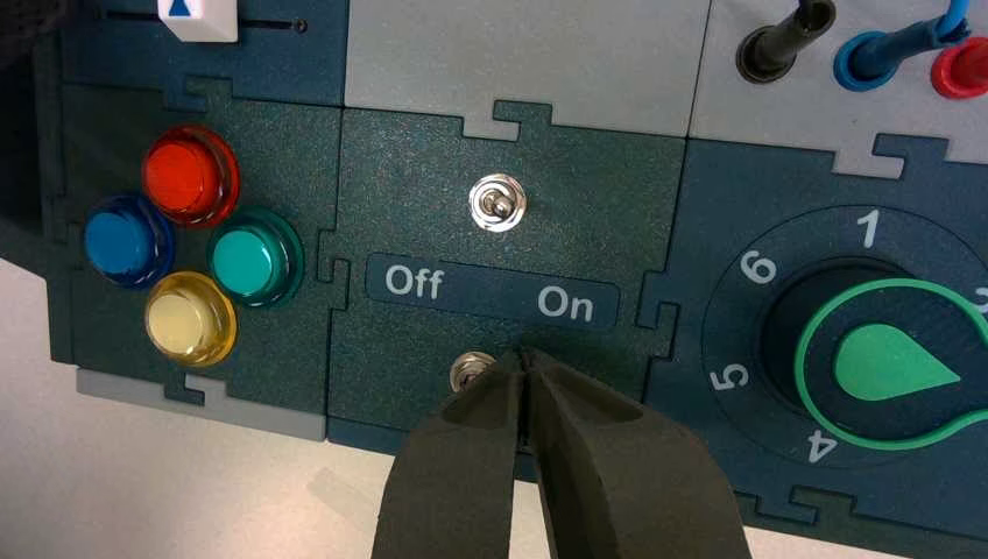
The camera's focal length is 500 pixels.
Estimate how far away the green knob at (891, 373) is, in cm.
11.9
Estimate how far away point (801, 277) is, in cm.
13.3
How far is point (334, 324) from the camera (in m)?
0.159
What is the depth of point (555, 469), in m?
0.108
